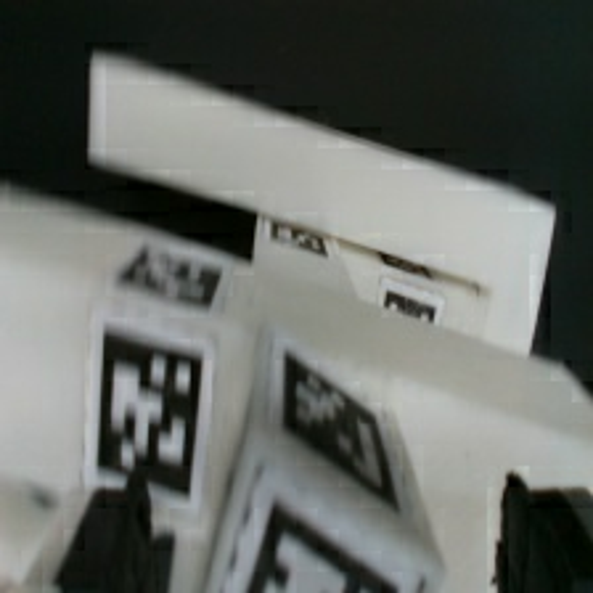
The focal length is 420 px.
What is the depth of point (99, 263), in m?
0.090
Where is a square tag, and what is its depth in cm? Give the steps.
Location: (152, 390)
Edges: (91, 406), (207, 417)
Size in pixels = √((207 − 91)² + (417 − 406)²) = 117 px
Physical size ≈ 2.4 cm
Depth = focal length × physical size ÷ size in pixels = 420 × 2.4 ÷ 117 = 8.6 cm
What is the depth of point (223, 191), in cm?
15.2
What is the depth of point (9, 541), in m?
0.100
